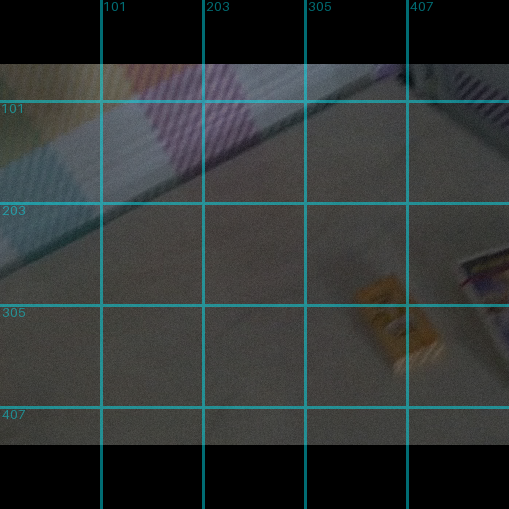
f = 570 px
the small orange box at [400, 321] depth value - 0.328 m
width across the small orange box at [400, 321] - 0.032 m
